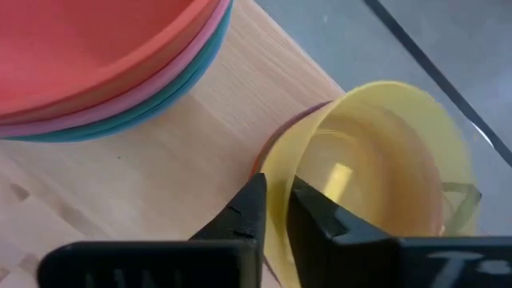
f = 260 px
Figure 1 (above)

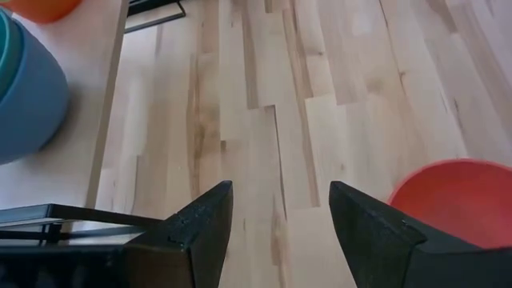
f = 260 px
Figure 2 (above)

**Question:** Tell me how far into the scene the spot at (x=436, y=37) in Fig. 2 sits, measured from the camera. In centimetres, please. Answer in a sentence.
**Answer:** The z-distance from the camera to the spot at (x=436, y=37) in Fig. 2 is 36.0 cm.

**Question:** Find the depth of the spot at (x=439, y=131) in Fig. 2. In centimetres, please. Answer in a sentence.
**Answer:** The spot at (x=439, y=131) in Fig. 2 has a depth from the camera of 31.6 cm.

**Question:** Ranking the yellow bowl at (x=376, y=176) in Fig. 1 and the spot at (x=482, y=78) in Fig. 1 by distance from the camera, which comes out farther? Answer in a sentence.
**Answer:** Between the yellow bowl at (x=376, y=176) in Fig. 1 and the spot at (x=482, y=78) in Fig. 1, the greater distance from the camera belongs to the spot at (x=482, y=78) in Fig. 1.

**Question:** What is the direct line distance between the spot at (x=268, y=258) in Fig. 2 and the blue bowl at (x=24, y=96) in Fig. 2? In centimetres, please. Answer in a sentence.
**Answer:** In the real scene, the spot at (x=268, y=258) in Fig. 2 and the blue bowl at (x=24, y=96) in Fig. 2 are separated by 29.6 cm, point to point.

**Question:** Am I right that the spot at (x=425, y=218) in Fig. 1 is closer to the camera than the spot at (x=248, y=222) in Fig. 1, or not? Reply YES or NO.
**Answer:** NO

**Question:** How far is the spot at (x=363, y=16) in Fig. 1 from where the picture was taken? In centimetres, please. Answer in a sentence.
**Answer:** The spot at (x=363, y=16) in Fig. 1 lies at roughly 138.6 cm from the camera.

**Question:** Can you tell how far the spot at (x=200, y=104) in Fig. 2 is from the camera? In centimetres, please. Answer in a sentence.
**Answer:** Measured from the camera, the spot at (x=200, y=104) in Fig. 2 is 42.2 cm away.

